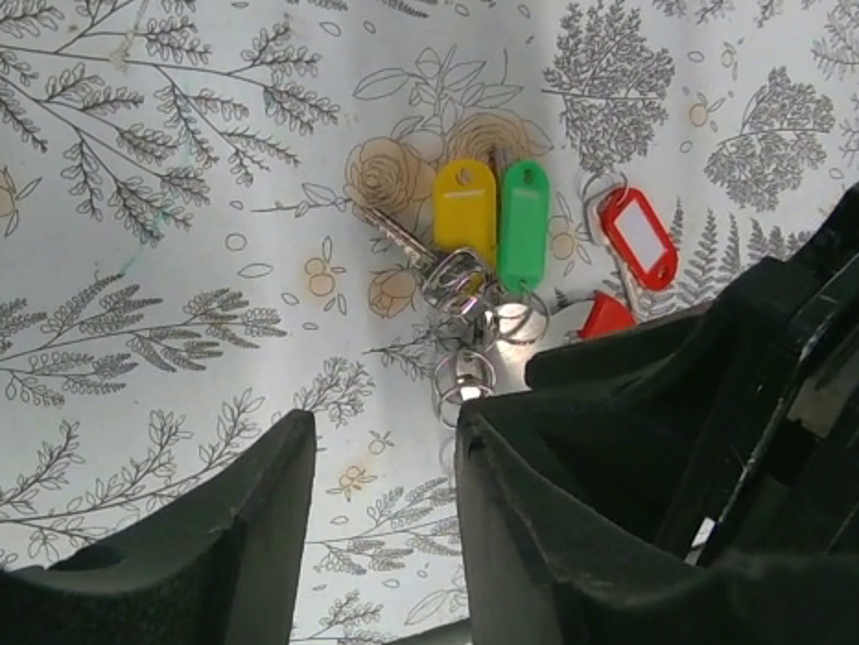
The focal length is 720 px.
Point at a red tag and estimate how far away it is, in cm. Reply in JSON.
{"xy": [633, 227], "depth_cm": 28.4}
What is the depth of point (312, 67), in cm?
22.9
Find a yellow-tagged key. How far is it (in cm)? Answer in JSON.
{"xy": [465, 187], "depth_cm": 24.5}
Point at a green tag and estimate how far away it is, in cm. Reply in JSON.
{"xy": [526, 183], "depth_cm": 26.1}
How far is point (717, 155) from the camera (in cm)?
29.8
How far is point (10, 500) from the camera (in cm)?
22.1
